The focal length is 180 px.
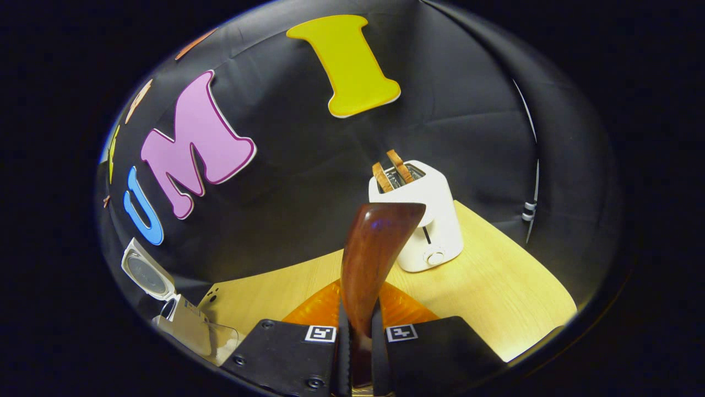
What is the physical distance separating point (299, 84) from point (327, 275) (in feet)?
1.503

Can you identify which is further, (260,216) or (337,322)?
(260,216)

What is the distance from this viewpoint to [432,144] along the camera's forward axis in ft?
1.129

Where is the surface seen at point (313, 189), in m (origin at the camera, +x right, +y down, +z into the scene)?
(-0.085, -0.033, 0.365)

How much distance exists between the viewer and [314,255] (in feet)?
1.529

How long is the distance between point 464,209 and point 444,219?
0.184 meters

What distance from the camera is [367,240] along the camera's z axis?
0.218ft

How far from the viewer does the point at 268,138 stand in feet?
0.922

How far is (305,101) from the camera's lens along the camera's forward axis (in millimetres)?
262

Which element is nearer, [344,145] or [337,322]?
[337,322]

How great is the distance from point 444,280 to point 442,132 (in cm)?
33.1

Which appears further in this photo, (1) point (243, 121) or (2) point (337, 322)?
(1) point (243, 121)

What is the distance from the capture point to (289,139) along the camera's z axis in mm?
295

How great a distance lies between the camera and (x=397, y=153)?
0.365 meters

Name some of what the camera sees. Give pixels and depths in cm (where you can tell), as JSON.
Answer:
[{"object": "clear container", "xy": [217, 342]}, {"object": "pale wooden table", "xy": [495, 286]}, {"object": "white toaster", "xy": [426, 221]}, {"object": "wooden spoon", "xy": [371, 259], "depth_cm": 6.8}, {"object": "rice cooker", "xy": [144, 273]}]

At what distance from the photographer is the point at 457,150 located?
33.3 centimetres

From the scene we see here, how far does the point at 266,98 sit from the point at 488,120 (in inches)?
18.24

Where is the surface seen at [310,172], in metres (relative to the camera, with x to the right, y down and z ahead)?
(-0.086, -0.072, 0.343)
